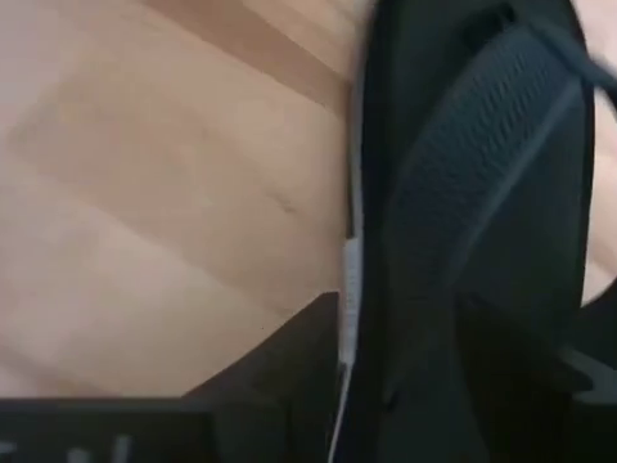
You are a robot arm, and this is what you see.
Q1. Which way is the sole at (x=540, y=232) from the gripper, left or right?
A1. right

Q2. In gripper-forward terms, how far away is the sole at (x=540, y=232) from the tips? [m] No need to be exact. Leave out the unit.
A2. 0.04

